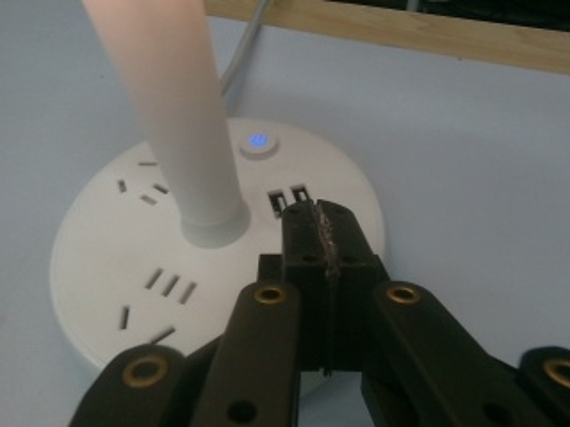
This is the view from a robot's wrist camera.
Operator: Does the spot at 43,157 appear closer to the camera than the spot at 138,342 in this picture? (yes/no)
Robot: no
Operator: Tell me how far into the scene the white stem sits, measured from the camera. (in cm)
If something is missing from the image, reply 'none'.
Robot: 8.7
